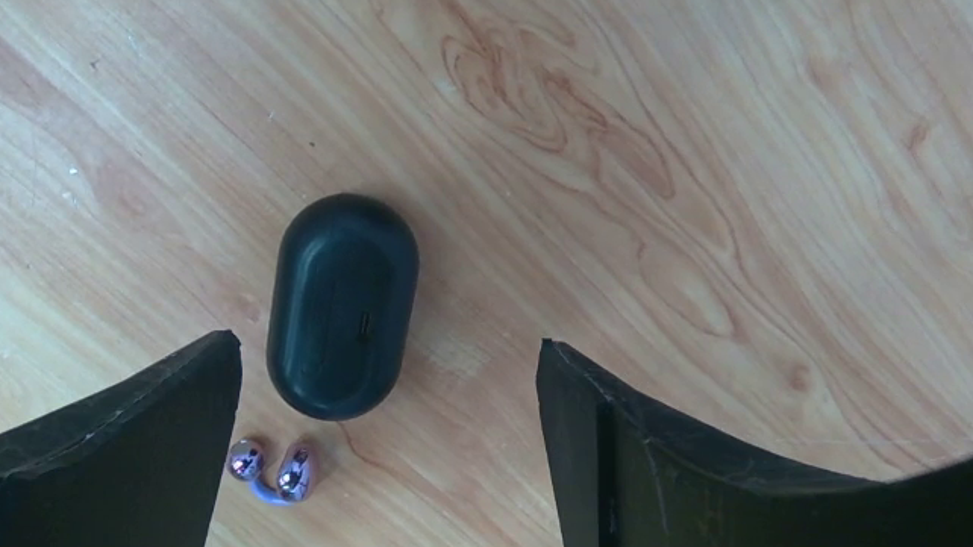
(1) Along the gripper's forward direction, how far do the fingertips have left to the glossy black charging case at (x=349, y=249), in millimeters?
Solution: I'd say 35 mm.
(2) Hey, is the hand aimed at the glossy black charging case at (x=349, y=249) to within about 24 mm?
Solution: yes
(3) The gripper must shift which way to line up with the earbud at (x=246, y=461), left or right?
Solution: Should be left.
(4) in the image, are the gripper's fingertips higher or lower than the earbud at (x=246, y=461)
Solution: In the image, the gripper's fingertips appear higher than the earbud at (x=246, y=461).
